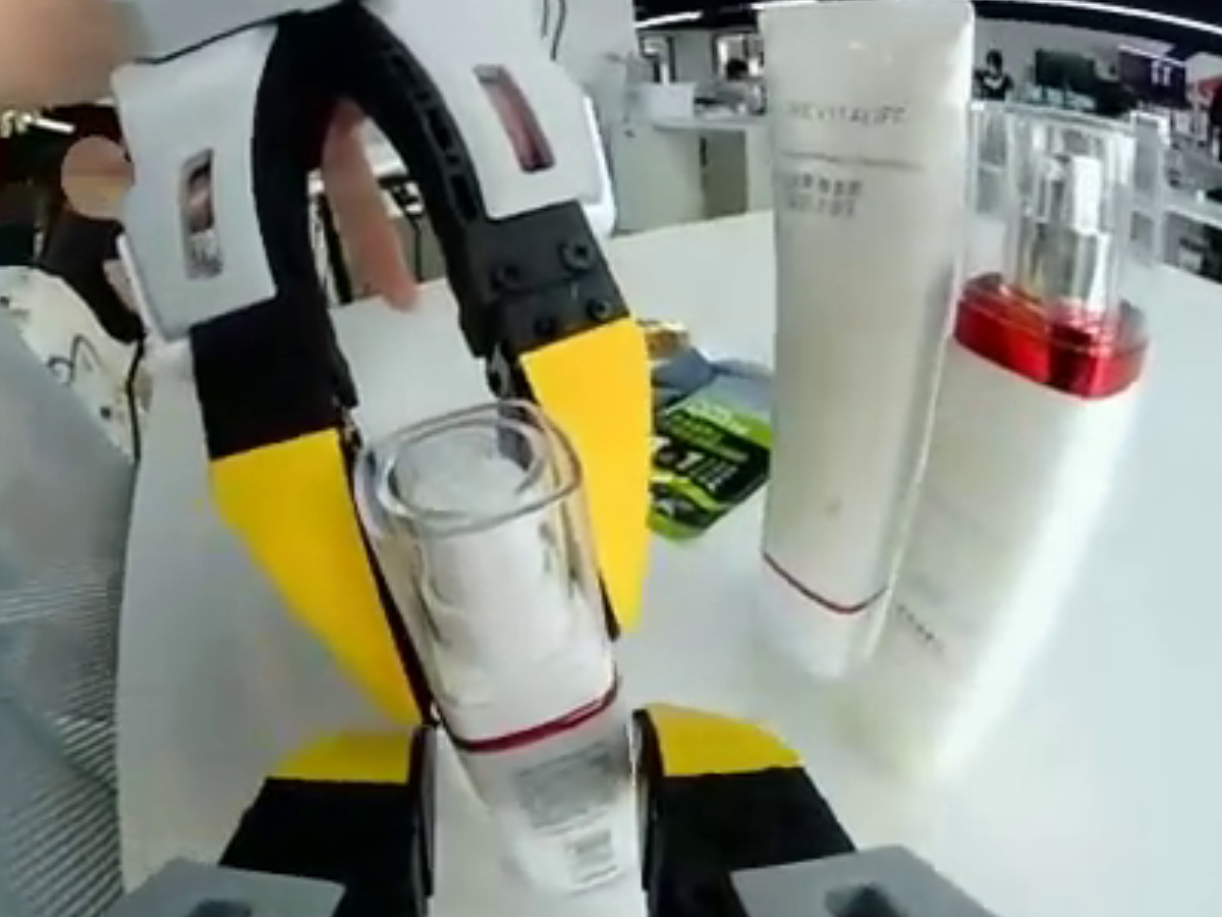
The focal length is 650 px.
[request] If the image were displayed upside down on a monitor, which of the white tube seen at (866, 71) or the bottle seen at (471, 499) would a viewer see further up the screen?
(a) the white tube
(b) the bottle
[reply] (b)
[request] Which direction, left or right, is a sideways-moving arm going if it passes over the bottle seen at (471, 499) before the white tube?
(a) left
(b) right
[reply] (b)
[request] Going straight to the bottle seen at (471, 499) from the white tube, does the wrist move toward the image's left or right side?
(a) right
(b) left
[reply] (b)
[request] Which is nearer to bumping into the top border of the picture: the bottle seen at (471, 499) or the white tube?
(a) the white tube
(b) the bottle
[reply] (a)
